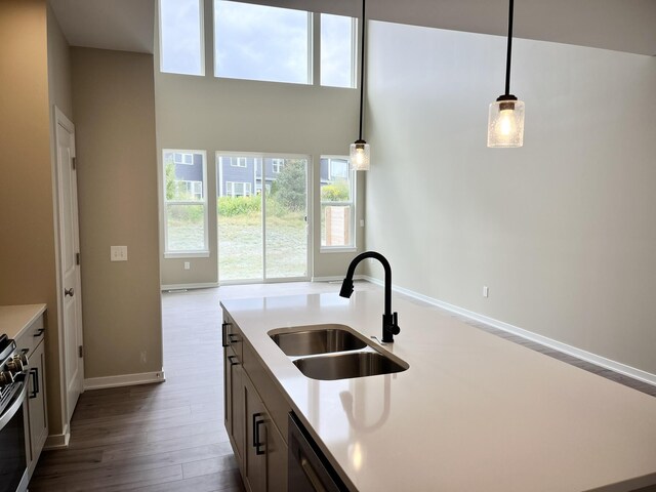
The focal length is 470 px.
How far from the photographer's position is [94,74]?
3432 mm

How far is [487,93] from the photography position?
566 centimetres

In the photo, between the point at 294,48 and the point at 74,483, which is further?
the point at 294,48

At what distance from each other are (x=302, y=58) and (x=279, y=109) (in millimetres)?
1105

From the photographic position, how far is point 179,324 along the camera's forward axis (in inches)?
223

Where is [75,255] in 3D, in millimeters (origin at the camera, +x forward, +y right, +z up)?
(3357, -1823, -70)

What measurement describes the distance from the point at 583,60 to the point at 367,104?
4.75m

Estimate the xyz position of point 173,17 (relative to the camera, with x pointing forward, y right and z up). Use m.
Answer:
(7.62, -2.53, 3.74)

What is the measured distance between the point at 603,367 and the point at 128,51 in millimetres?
4814

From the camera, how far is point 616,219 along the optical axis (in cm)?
413

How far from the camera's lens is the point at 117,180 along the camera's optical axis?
3.55m

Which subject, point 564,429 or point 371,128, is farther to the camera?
point 371,128

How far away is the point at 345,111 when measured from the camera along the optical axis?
8.69 meters

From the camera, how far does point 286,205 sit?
28.0 ft

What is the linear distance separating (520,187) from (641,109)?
1.43m

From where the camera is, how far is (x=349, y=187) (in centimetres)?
895

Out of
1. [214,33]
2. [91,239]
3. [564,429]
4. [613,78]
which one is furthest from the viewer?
[214,33]

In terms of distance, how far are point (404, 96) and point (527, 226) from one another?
11.0ft

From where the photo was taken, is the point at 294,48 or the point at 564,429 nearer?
the point at 564,429

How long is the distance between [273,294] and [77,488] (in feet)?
16.3

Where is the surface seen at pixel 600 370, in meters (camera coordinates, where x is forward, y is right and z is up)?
(4.17, 2.44, -1.12)

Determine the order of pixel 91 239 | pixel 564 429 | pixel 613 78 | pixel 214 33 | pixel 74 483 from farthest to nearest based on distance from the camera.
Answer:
1. pixel 214 33
2. pixel 613 78
3. pixel 91 239
4. pixel 74 483
5. pixel 564 429

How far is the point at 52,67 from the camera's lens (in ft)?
8.92
